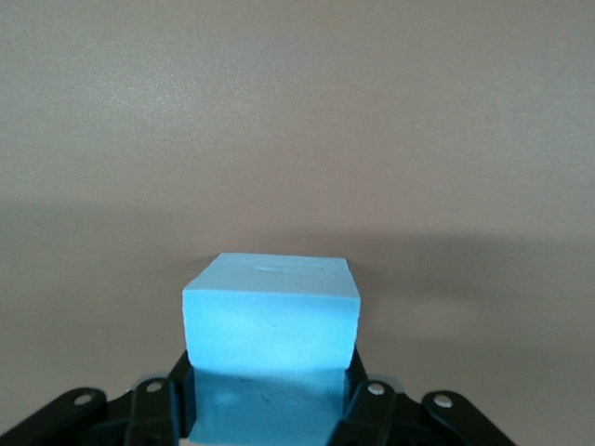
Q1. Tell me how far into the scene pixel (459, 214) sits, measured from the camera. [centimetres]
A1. 17.5 centimetres.

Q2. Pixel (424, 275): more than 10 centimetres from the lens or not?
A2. Yes.

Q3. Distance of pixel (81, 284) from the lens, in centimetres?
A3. 18.3 centimetres.

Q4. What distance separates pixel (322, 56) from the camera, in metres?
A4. 0.167 metres.

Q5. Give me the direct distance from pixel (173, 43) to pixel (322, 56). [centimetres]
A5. 7.0 centimetres.

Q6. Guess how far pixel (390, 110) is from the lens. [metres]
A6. 0.169 metres.

